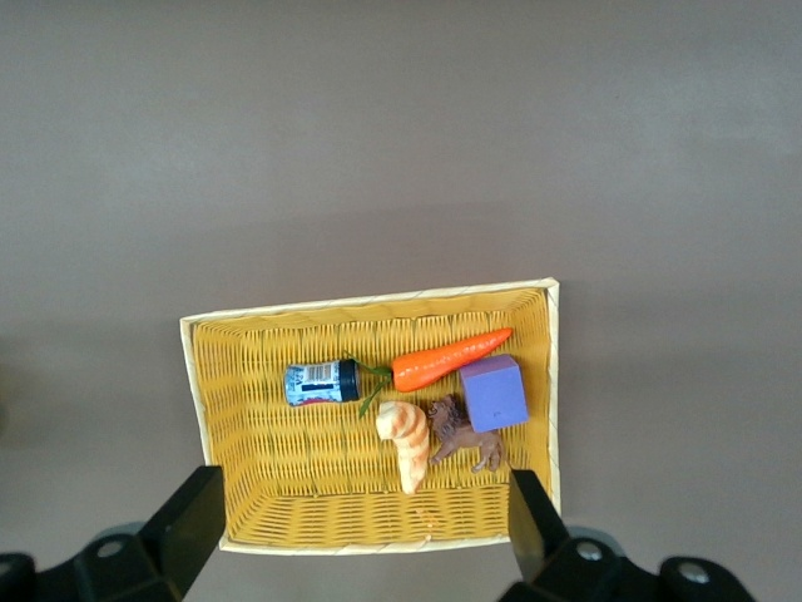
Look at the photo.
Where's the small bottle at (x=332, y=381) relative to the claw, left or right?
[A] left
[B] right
A
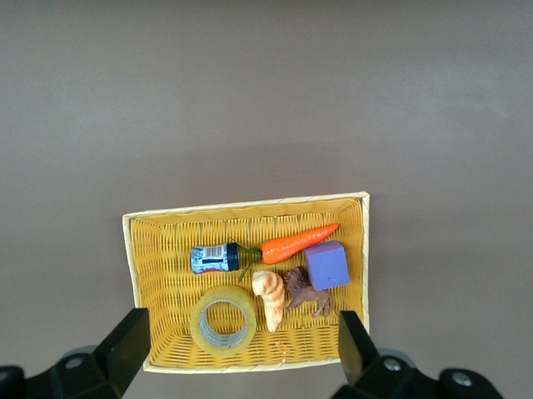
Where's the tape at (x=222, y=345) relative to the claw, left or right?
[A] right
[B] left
B
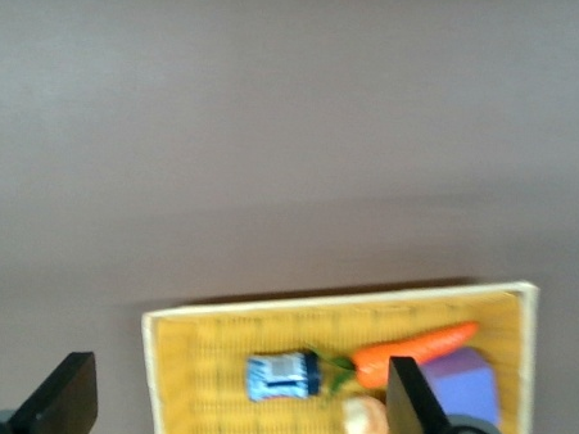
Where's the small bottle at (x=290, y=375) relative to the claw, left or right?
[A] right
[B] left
A
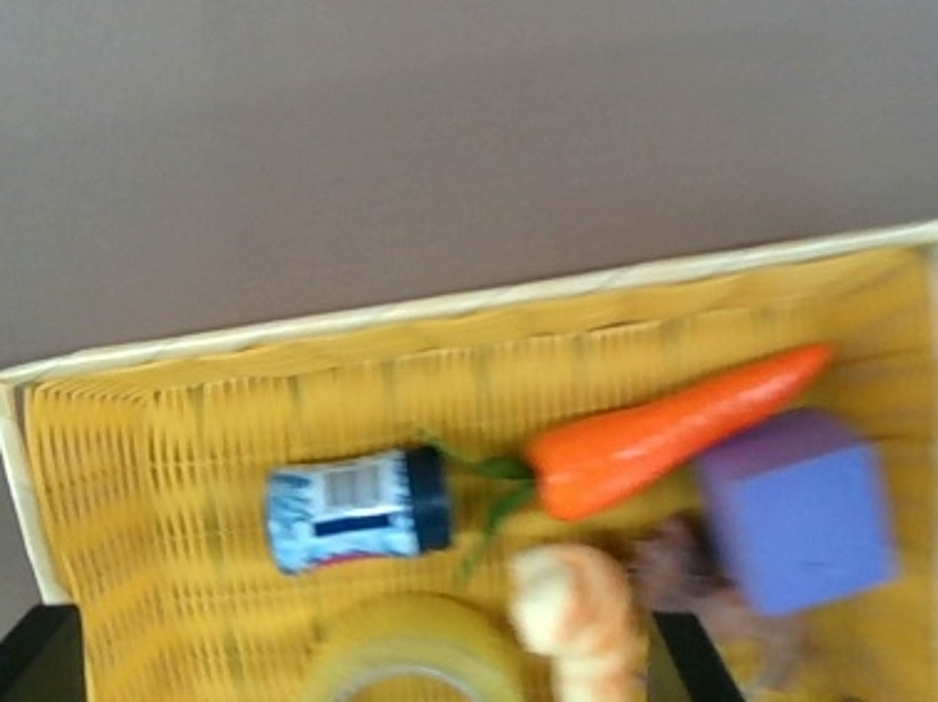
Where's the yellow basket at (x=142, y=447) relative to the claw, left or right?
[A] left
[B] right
A
